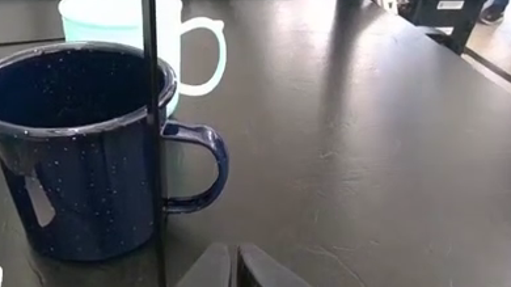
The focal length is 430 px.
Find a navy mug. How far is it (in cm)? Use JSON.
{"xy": [88, 148], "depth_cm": 18.6}
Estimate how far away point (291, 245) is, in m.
0.252
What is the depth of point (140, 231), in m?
0.236
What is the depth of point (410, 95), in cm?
40.0
